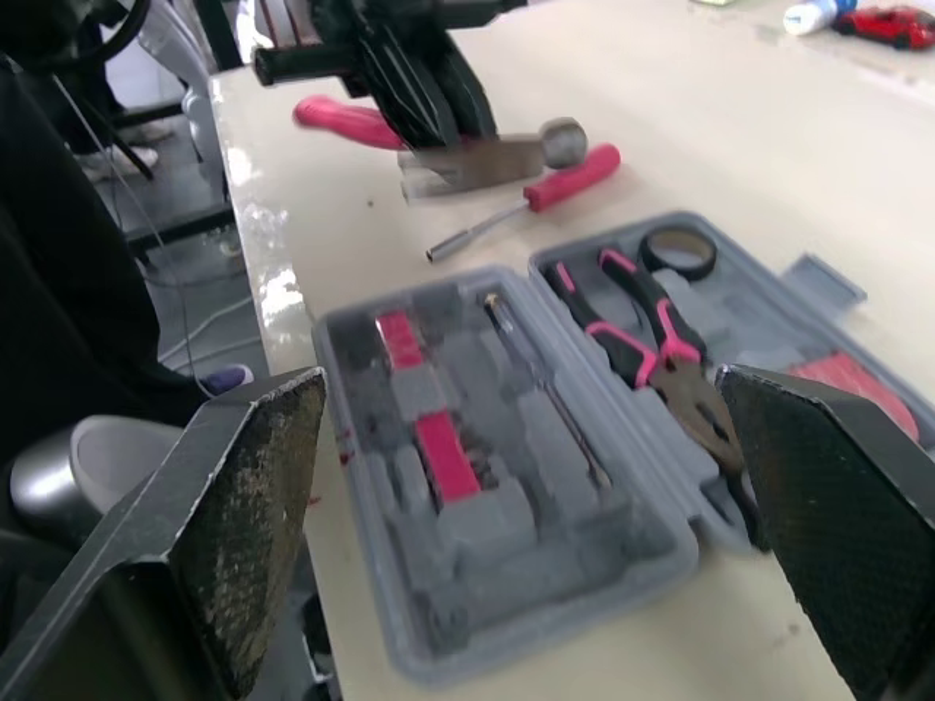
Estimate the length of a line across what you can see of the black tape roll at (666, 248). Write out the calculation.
Real size: about 4.3 cm
Opposite edges: (640, 242), (715, 260)
Apparent size = sqrt((715 - 640)^2 + (260 - 242)^2) = 77 px
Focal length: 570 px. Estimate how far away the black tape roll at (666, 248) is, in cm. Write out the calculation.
Distance = focal length * real size / apparent size = 570 * 4.3 / 77 = 31.8 cm
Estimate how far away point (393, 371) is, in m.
0.287
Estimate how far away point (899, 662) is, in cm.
6.2
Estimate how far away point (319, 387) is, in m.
0.101
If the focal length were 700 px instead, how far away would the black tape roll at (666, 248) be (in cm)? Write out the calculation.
Distance = focal length * real size / apparent size = 700 * 4.3 / 77 = 39.1 cm
